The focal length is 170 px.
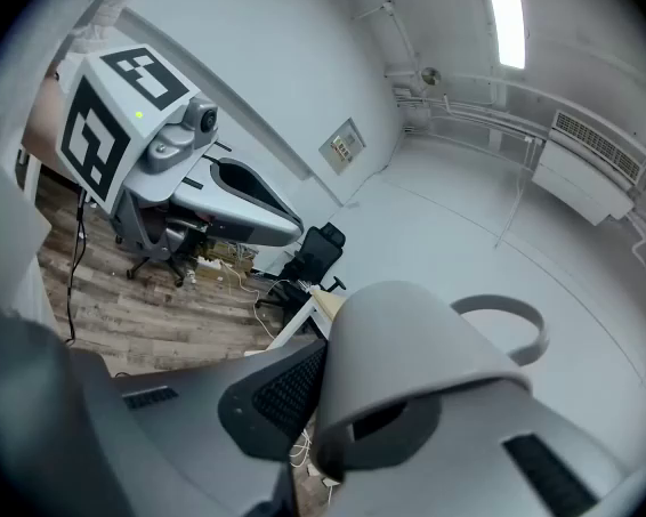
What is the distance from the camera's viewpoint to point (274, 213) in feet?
0.439

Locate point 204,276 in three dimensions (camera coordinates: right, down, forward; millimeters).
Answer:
(-1083, 165, 1409)

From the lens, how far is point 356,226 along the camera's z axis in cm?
209.2

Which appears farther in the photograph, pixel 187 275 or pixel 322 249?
pixel 322 249

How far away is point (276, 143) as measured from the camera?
143.1 centimetres

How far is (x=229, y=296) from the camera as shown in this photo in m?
1.463

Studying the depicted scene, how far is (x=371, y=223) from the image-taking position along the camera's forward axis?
1.977m

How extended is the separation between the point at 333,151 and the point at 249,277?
1709 millimetres

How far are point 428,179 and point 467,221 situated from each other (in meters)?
0.673

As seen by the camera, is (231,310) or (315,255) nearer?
(231,310)

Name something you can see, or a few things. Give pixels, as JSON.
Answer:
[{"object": "cup", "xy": [413, 353]}]

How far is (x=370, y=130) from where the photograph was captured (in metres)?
1.711

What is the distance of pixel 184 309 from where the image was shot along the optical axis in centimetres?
99.8

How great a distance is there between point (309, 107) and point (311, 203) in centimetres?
101.1

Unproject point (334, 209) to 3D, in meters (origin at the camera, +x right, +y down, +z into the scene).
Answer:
(0.153, -0.637, 2.177)

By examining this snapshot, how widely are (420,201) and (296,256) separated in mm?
1441

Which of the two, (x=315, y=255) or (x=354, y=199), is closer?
(x=315, y=255)

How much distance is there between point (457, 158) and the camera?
150.1 cm
